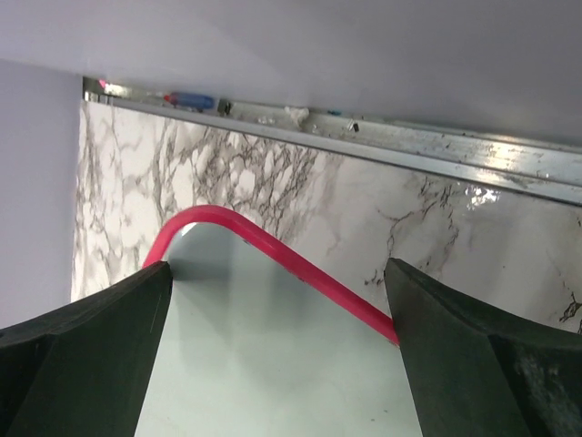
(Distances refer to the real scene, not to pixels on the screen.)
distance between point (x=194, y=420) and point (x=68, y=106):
53.6 cm
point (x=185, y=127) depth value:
38.6 cm
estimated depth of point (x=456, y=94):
18.0 cm
